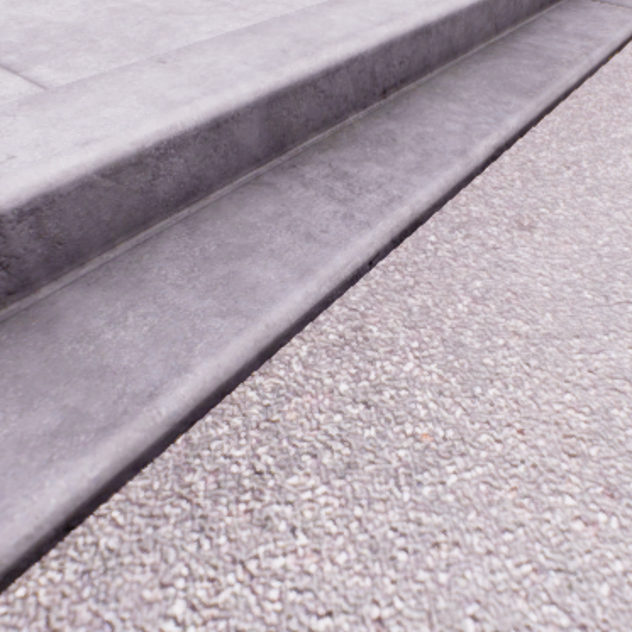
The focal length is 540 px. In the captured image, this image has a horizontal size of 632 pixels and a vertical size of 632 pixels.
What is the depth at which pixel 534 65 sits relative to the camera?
183 cm

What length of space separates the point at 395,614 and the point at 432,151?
108 centimetres

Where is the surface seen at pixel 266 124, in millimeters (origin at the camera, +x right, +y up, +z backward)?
(-117, 474, -1299)

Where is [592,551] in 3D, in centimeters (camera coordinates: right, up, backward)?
(40, -33, -79)

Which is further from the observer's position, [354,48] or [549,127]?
[549,127]

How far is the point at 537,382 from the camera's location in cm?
98

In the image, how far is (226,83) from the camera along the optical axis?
1217 millimetres

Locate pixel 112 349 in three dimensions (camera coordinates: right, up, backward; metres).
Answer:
(-0.34, -0.05, -0.98)

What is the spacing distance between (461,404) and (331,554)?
1.08ft

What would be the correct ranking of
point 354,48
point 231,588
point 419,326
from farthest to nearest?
point 354,48, point 419,326, point 231,588

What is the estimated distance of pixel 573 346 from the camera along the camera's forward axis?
1033 mm

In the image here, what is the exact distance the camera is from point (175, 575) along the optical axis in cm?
80

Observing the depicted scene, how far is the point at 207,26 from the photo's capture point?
1.56m

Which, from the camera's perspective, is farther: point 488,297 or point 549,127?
point 549,127

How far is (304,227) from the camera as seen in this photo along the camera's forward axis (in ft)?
3.92

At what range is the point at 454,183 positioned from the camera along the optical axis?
4.42 feet

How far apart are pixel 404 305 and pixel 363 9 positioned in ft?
3.52

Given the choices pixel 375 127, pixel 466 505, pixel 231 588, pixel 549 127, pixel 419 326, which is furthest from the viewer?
pixel 549 127

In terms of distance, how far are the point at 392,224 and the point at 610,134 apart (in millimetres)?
954

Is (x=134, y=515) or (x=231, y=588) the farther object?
(x=134, y=515)

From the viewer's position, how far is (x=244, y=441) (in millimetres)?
931

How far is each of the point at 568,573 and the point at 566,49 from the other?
194cm

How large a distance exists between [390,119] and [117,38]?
80 centimetres
